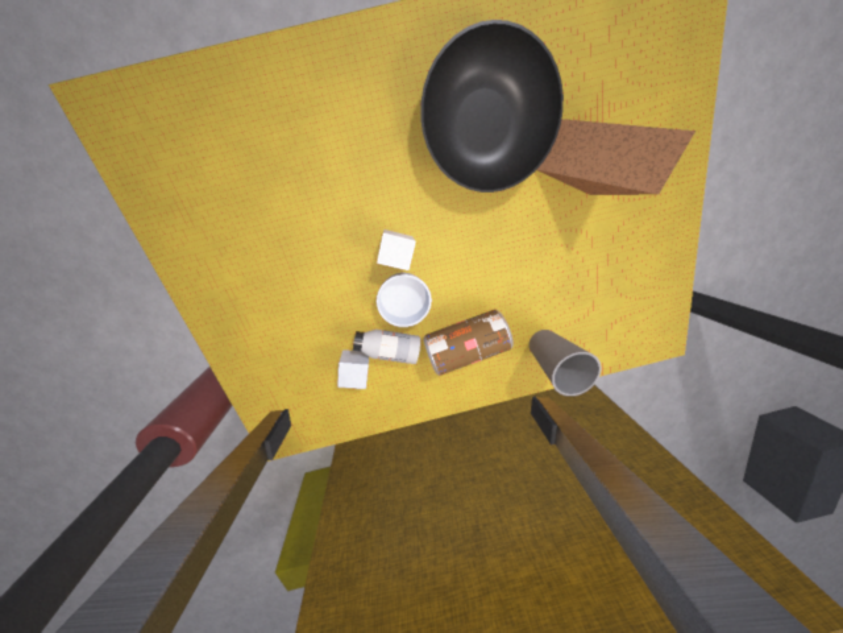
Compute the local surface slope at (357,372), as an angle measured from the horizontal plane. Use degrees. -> 0°
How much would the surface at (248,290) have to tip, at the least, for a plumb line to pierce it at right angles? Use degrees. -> 0°
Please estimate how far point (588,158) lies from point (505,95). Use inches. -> 5 inches
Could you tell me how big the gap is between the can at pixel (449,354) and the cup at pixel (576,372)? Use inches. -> 2 inches
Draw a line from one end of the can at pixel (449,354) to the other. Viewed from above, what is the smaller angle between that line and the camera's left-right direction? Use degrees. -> 20°
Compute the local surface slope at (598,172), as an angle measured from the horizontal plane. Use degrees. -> 51°
